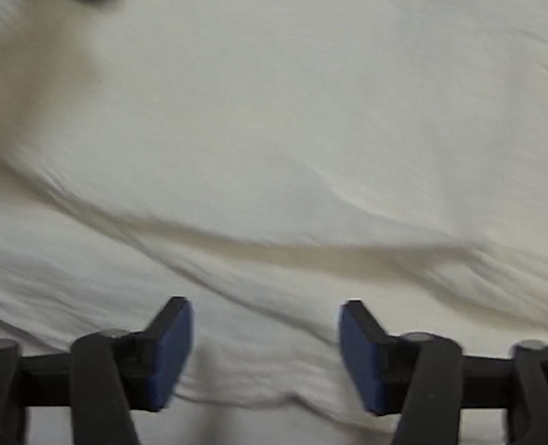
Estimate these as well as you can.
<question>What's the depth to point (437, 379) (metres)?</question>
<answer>0.080 metres, roughly.</answer>
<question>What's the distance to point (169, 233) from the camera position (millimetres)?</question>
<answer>Its depth is about 208 millimetres.</answer>
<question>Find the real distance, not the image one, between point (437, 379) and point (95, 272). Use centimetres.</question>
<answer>Approximately 16.3 centimetres.</answer>
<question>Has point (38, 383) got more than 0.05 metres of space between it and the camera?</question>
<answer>Yes</answer>
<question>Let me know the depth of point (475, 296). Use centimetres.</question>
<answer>Roughly 19.2 centimetres.</answer>
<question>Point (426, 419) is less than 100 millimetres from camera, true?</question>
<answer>Yes</answer>
